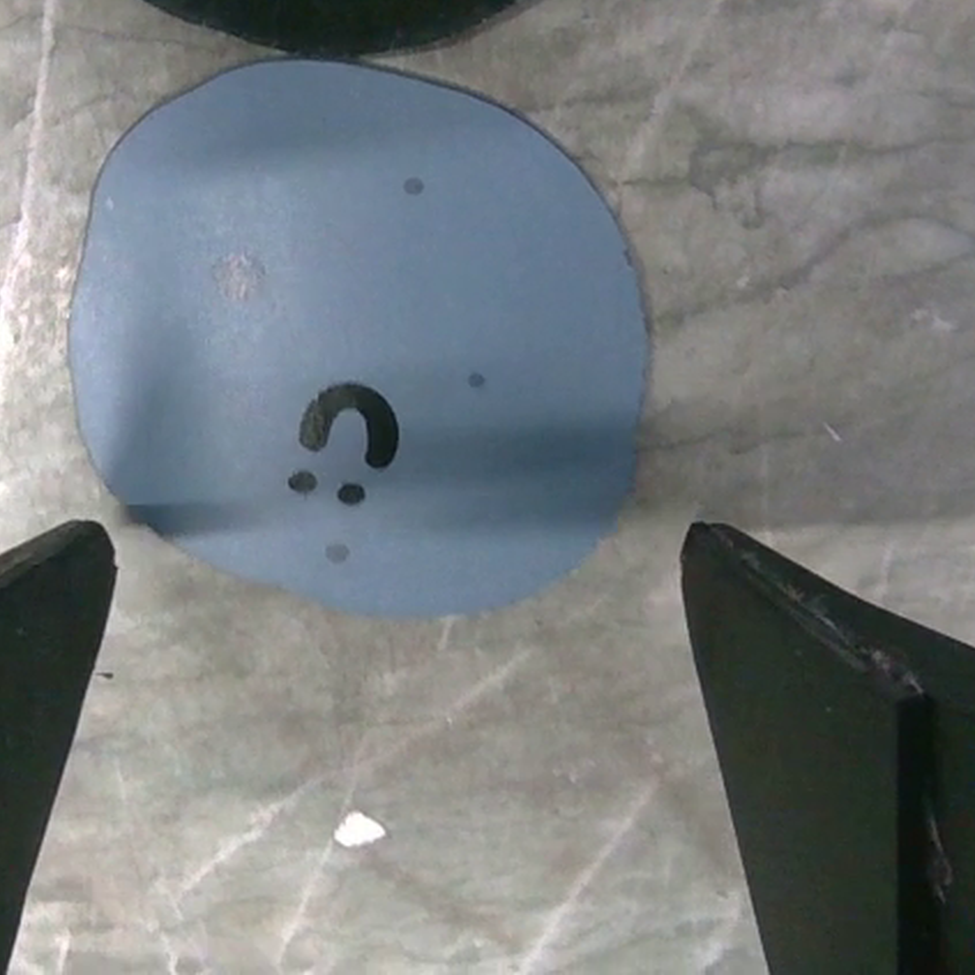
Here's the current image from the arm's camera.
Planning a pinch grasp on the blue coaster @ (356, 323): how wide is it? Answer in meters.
roughly 0.081 meters

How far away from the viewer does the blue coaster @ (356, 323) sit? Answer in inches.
roughly 5.5 inches

